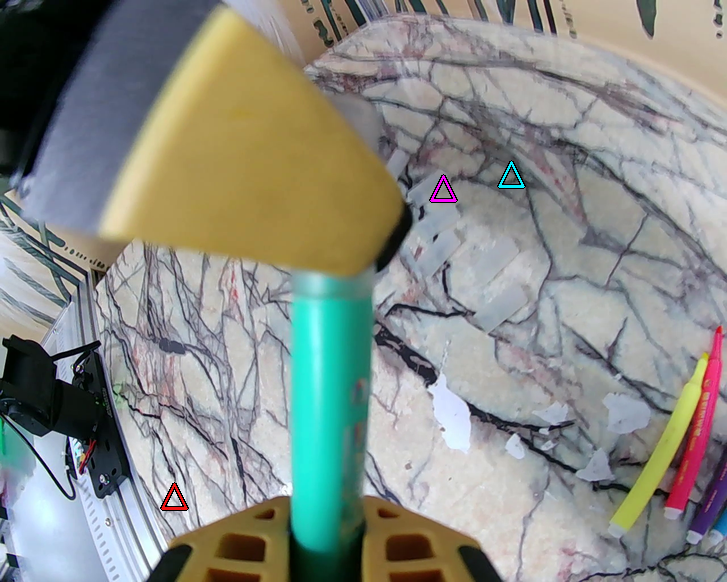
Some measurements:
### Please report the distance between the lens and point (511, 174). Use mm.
272

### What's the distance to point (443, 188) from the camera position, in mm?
298

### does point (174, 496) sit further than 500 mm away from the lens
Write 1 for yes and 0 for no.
0

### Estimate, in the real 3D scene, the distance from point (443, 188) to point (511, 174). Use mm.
60

